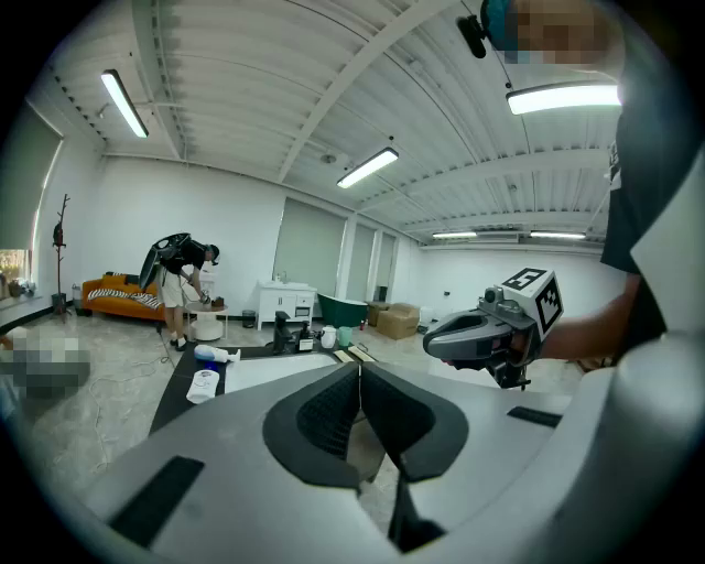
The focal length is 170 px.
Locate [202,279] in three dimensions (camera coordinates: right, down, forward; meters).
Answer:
(-2.466, -0.038, 2.114)

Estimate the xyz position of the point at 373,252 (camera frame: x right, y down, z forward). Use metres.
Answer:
(0.494, -0.810, 4.624)

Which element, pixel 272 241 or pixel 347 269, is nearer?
pixel 272 241

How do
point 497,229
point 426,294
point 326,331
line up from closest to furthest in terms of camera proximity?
point 326,331 < point 497,229 < point 426,294

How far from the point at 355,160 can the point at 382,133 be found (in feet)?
2.16

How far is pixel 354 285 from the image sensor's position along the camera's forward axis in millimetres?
4386

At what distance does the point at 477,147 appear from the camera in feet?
4.63

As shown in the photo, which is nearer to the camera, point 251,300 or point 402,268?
point 251,300

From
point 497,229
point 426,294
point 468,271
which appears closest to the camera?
point 497,229

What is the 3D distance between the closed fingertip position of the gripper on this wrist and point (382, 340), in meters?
3.21

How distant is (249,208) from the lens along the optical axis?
264.6 centimetres

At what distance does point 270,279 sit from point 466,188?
3933 mm

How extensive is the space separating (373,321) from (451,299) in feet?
9.17

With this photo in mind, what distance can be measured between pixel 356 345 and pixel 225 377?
2464mm

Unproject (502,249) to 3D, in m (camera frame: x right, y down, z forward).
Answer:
(4.021, -0.884, 3.683)

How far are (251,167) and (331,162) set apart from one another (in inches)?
70.02

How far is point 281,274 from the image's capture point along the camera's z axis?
3088 millimetres

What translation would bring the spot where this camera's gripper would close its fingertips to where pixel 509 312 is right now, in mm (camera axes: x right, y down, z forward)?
(182, -15, 53)

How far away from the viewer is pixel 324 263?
379.8cm

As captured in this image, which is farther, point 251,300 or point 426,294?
point 426,294

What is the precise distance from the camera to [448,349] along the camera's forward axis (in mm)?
168

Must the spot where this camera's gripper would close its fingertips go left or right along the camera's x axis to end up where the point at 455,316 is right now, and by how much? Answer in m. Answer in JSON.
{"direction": "right", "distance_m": 0.132}

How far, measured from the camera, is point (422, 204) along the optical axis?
10.694ft

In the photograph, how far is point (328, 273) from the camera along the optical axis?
389.7 centimetres

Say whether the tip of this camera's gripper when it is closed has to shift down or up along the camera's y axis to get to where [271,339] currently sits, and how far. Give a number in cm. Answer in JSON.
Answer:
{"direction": "down", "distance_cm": 83.1}

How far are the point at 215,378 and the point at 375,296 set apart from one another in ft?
15.37

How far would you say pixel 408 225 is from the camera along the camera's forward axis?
15.129 ft
